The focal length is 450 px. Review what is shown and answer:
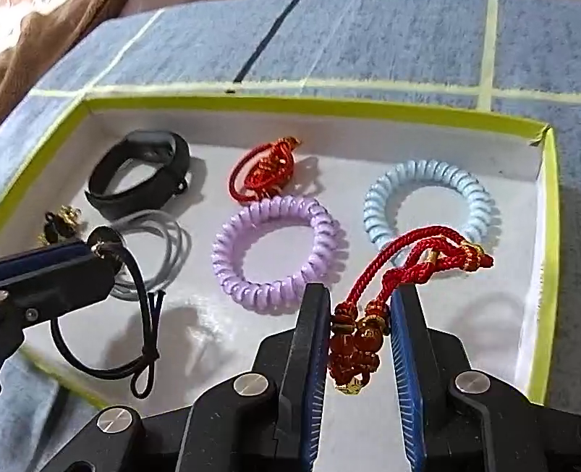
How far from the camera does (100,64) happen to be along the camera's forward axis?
36.3cm

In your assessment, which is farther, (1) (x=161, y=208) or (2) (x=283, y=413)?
(1) (x=161, y=208)

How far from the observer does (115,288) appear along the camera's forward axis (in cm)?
20.2

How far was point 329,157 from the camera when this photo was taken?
208mm

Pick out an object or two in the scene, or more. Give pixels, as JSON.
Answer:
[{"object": "bed", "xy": [33, 5]}]

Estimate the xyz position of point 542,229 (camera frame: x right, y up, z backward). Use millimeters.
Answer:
(89, 1, -141)

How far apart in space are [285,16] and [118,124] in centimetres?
15.1

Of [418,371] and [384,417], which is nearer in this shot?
[418,371]

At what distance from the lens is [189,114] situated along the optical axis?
0.23 metres

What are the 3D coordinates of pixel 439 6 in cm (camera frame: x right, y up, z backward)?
(10.0, 15.7, -26.5)

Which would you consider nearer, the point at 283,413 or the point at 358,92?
the point at 283,413

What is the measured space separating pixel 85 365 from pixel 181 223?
3.29 inches

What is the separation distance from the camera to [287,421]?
76 millimetres

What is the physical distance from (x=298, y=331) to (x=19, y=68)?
0.71m

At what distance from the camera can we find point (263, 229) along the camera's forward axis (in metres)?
0.20

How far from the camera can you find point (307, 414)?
7.8cm

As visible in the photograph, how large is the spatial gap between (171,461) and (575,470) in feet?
0.24

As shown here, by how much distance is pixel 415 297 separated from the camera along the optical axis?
0.358ft
